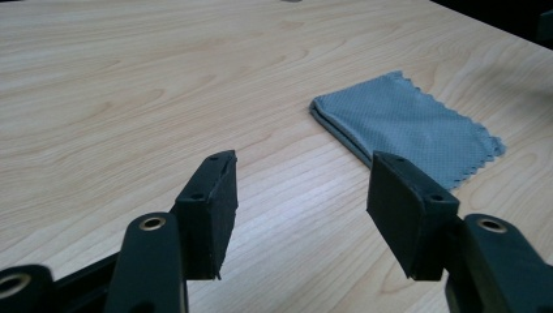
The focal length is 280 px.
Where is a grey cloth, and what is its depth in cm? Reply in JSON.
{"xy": [378, 115], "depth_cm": 25.3}
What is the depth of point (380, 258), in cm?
16.2
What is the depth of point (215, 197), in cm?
7.4
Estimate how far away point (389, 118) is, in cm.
25.4
